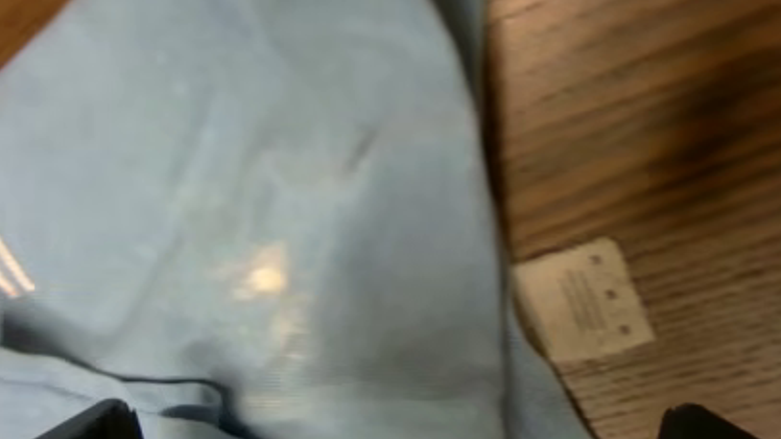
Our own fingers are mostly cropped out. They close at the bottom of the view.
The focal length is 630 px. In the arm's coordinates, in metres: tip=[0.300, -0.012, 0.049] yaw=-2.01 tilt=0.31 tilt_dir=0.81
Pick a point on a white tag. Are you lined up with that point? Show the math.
White tag: at (584, 307)
Spot straight below the gripper: (464, 288)
Gap right in the image ≈ 0.027 m
Gap up in the image ≈ -0.004 m
Image right, in the arm's axes = (cos(yaw), sin(yaw)) = (cos(-2.01), sin(-2.01)) = (-0.425, -0.905)
Image up, in the arm's axes = (-sin(yaw), cos(yaw)) = (0.905, -0.425)
Move = gap right · image right + gap up · image up = 0.027 · (-0.425, -0.905) + (-0.004) · (0.905, -0.425) = (-0.015, -0.023) m
Target = tip + move = (0.300, -0.012) + (-0.015, -0.023) = (0.285, -0.035) m
Length of the move = √((-0.015)² + (-0.023)²) = 0.027 m
Lined up (within 0.02 m)? 0.027 ≥ 0.02, so no
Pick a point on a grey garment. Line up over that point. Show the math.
Grey garment: at (213, 221)
Spot straight below the gripper: (464, 288)
Gap right in the image ≈ -0.066 m
Gap up in the image ≈ 0.008 m
Image right, in the arm's axes = (cos(yaw), sin(yaw)) = (cos(-2.01), sin(-2.01)) = (-0.425, -0.905)
Image up, in the arm's axes = (-sin(yaw), cos(yaw)) = (0.905, -0.425)
Move = gap right · image right + gap up · image up = -0.066 · (-0.425, -0.905) + 0.008 · (0.905, -0.425) = (0.035, 0.056) m
Target = tip + move = (0.300, -0.012) + (0.035, 0.056) = (0.335, 0.044) m
Length of the move = √(0.035² + 0.056²) = 0.066 m
Lined up already (within 0.02 m)? 0.066 ≥ 0.02, so no
